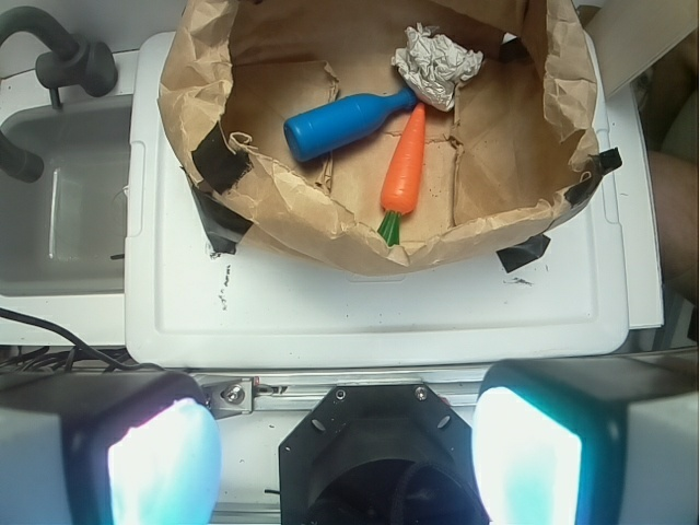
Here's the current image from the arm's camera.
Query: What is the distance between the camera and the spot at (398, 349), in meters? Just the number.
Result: 0.281
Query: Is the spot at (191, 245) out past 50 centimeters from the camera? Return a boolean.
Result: false
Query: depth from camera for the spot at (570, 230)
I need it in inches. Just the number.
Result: 11.2
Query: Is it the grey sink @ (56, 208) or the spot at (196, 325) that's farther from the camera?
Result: grey sink @ (56, 208)
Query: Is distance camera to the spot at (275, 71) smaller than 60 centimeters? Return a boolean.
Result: true
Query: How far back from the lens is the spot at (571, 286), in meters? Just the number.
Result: 0.281
